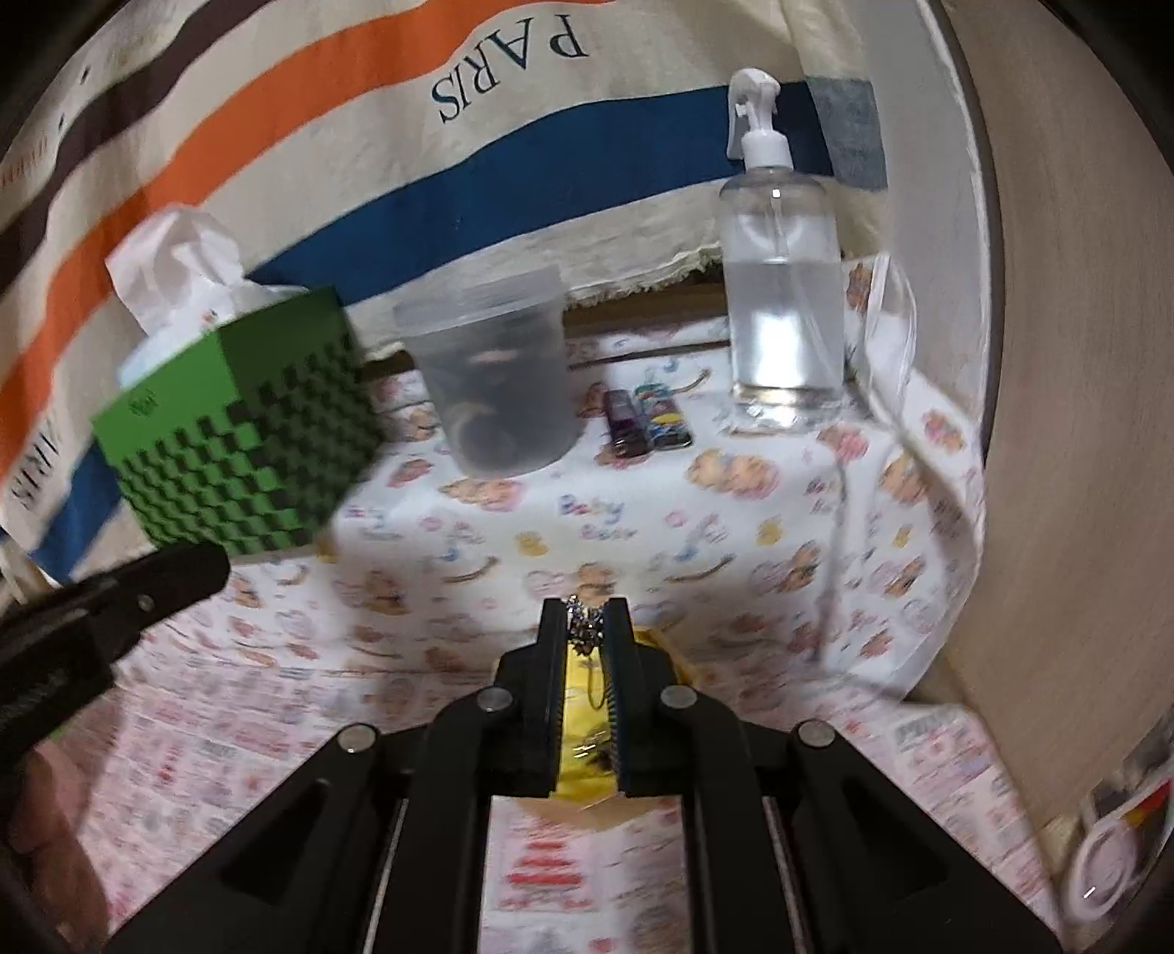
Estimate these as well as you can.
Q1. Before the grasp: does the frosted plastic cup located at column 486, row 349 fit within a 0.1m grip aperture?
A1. Yes

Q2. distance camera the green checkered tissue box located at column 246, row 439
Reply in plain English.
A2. The depth is 0.182m.

